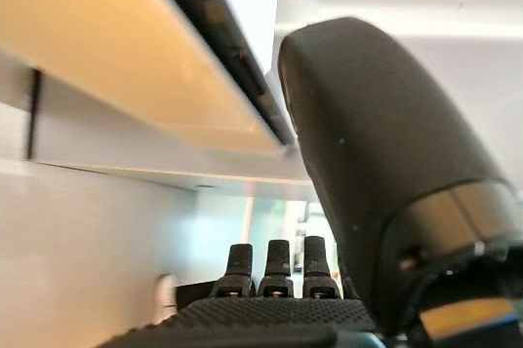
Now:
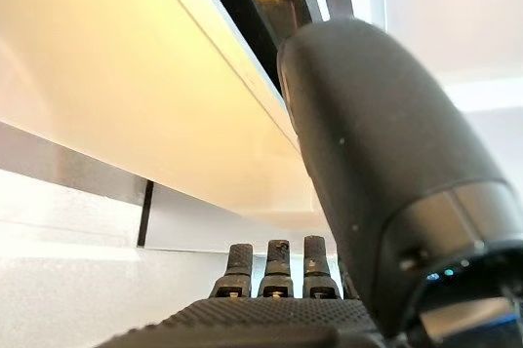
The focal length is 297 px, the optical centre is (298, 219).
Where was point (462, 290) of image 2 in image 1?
on the gripper
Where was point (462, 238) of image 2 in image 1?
on the gripper
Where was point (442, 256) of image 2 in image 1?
on the gripper
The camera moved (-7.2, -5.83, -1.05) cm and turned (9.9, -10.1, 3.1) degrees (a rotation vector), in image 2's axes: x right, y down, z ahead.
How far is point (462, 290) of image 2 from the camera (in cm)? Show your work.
Same point in image 1: it moves with the camera, so can't triangulate
Estimated depth ≈ 5.3 cm
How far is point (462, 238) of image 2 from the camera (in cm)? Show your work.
Same point in image 1: it moves with the camera, so can't triangulate
Estimated depth ≈ 4.5 cm
